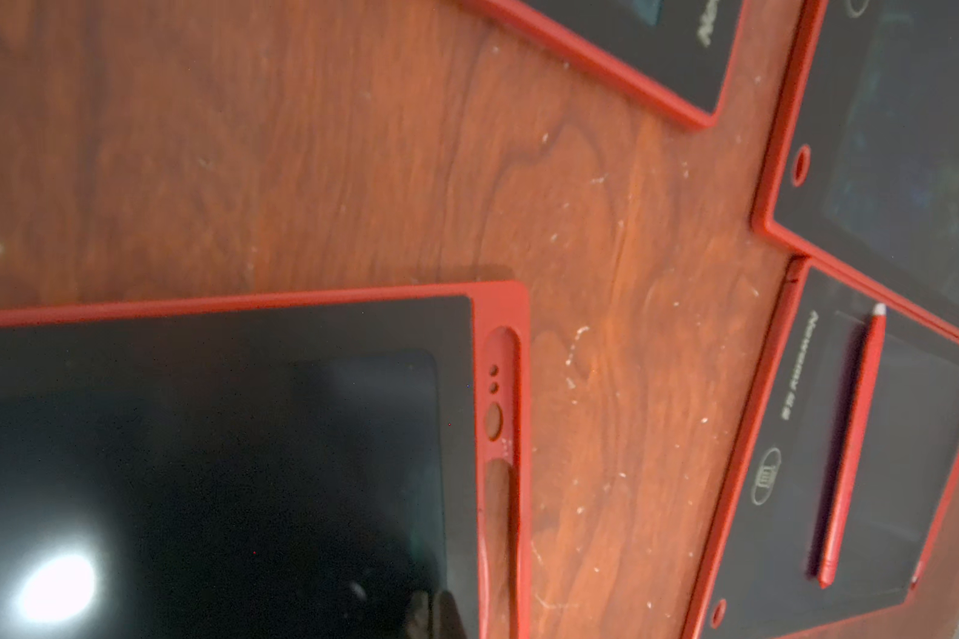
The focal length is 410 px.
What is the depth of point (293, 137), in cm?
7.1
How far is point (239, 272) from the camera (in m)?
0.07
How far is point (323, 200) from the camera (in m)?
0.07
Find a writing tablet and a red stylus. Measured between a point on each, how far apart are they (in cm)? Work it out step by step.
Writing tablet: pixel (894, 171), depth ≈ 14.6 cm
Red stylus: pixel (874, 338), depth ≈ 15.5 cm
Gap in the image plane ≈ 5.5 cm
Depth gap = 15.5 - 14.6 = 0.9 cm
Distance = √(gap in the image plane² + depth gap²) = √(5.5² + 0.9²) = 5.6 cm
